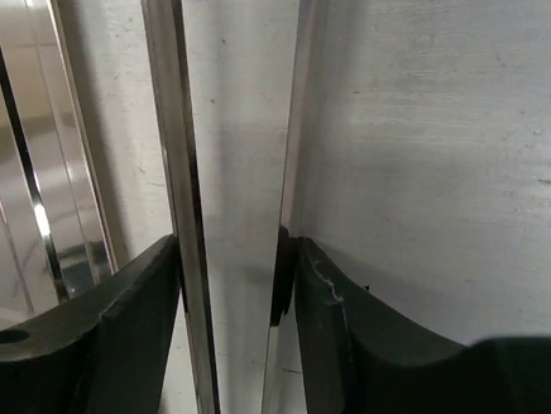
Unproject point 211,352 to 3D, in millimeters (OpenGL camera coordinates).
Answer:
(-22, -50, -171)

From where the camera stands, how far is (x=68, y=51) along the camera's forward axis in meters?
0.158

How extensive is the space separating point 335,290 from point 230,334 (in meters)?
0.080

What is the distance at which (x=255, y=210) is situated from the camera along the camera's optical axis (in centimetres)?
15.1

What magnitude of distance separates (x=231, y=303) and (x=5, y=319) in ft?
0.422

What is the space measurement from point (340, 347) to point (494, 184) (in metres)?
0.068

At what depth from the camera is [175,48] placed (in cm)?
13.1

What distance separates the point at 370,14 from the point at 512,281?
0.249 feet

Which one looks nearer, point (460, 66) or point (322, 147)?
point (460, 66)

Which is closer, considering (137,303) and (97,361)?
(97,361)

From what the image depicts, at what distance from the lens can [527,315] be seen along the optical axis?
13.0 cm

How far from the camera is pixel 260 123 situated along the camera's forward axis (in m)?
0.140

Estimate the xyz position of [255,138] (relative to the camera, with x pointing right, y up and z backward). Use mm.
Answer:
(-6, 20, -143)

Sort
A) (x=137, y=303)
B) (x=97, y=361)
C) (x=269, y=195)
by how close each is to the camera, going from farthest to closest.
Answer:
(x=269, y=195)
(x=137, y=303)
(x=97, y=361)

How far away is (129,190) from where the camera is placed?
0.555ft

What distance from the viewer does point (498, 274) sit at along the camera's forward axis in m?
0.129

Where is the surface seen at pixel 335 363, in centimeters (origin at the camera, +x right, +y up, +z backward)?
(1.0, -2.6, -8.2)

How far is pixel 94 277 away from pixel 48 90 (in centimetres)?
7.3

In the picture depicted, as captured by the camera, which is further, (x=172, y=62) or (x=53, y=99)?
(x=53, y=99)

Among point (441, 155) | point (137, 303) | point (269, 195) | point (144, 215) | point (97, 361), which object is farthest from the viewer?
point (144, 215)

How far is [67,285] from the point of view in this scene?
202 millimetres

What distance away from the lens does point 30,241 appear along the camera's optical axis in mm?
200

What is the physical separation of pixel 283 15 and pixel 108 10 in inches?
2.27
